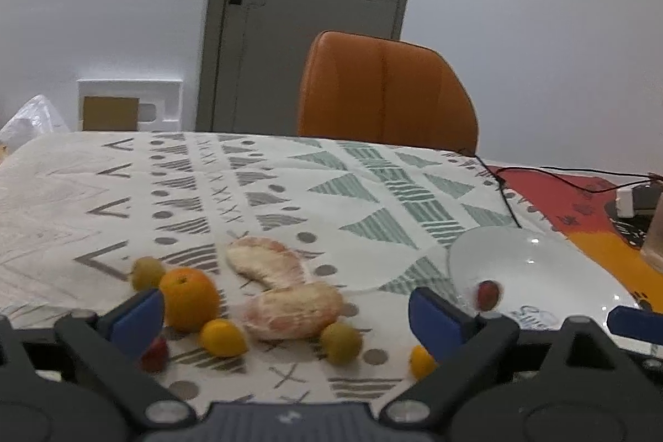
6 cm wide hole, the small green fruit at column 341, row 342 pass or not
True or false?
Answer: True
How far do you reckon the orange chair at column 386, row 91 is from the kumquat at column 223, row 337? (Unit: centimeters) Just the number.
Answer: 79
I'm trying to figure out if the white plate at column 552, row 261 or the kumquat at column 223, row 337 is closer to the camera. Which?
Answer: kumquat
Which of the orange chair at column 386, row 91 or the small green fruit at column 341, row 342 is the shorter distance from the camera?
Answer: small green fruit
